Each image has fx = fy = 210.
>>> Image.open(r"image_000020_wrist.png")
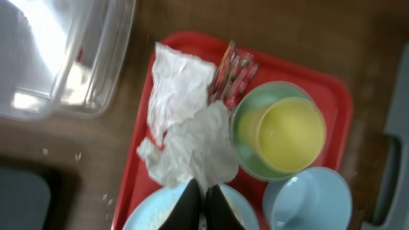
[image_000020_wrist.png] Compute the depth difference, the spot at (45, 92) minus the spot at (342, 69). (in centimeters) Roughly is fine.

-10cm

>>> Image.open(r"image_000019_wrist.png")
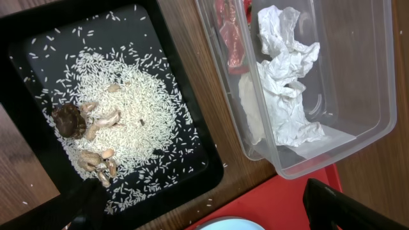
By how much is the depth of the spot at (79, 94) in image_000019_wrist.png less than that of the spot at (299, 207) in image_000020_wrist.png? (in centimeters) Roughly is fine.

6cm

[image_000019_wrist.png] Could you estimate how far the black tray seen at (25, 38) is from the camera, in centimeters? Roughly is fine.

24cm

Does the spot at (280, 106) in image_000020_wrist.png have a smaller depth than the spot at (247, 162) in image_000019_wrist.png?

Yes

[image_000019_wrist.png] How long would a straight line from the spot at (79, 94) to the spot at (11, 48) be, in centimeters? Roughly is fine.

8cm

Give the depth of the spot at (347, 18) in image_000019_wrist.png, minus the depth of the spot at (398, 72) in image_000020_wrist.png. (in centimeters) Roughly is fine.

-6cm

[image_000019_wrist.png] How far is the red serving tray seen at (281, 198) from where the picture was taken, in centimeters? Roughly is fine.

37cm

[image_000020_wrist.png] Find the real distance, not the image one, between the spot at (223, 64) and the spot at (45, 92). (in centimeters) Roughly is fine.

21cm

